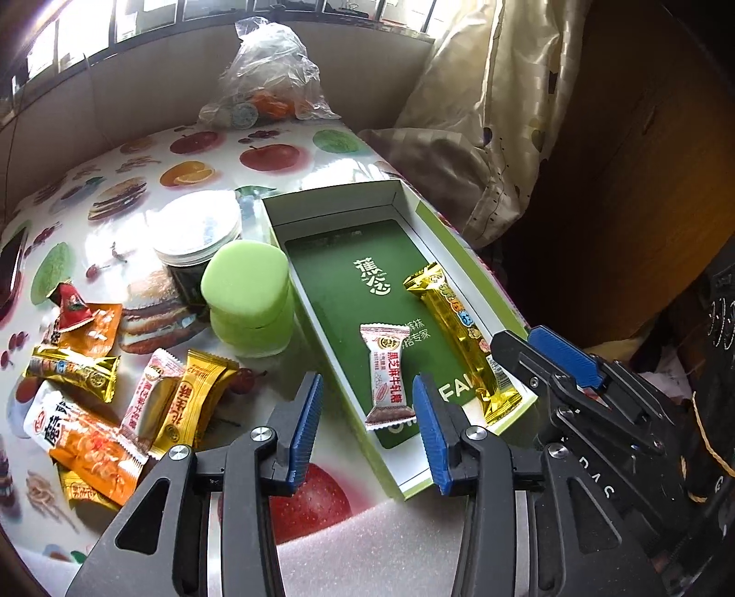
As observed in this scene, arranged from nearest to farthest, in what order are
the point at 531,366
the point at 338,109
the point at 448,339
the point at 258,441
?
the point at 258,441
the point at 531,366
the point at 448,339
the point at 338,109

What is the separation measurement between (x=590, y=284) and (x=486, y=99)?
2.033 ft

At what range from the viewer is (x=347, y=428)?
17.1 centimetres

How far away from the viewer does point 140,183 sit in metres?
0.259

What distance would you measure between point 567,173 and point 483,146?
32.9 cm

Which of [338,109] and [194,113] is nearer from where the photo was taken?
[194,113]

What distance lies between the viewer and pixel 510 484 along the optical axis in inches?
2.15

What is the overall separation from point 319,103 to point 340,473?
0.501m

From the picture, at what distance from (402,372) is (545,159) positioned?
0.616 m

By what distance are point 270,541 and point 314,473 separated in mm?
120

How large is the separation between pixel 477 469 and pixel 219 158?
0.419 metres

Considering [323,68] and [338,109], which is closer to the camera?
[323,68]

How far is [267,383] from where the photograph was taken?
176 mm

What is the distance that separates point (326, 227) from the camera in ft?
0.856

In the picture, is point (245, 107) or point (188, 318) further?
point (245, 107)

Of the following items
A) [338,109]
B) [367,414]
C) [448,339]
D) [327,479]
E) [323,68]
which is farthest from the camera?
[338,109]

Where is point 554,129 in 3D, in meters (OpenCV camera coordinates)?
(0.414, -0.392, 0.421)

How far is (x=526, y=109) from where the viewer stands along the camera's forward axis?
0.416 metres

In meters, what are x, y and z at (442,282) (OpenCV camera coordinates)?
(0.062, -0.021, 0.223)

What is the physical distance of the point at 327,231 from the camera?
0.258 metres

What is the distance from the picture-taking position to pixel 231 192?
0.895ft

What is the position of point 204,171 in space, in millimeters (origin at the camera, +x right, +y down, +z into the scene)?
(-207, -176, 289)

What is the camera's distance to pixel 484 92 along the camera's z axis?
418 millimetres
